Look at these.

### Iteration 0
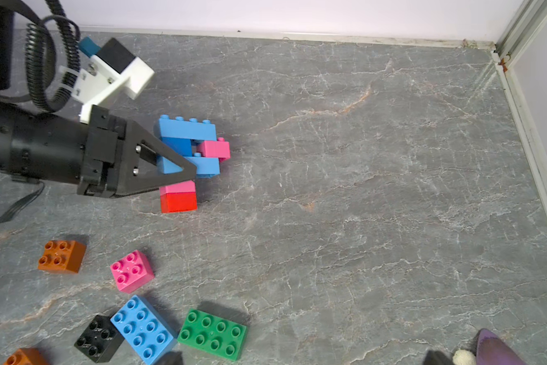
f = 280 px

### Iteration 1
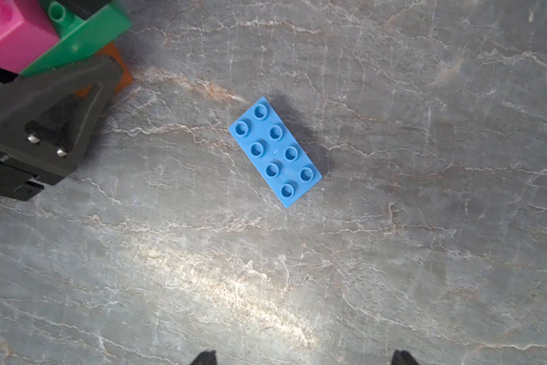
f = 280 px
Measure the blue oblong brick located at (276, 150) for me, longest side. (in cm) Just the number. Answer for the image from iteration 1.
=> 6.4
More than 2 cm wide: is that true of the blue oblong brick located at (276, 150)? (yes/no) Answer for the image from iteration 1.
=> Yes
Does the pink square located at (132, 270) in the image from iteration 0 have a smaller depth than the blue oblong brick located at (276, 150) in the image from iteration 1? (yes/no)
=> No
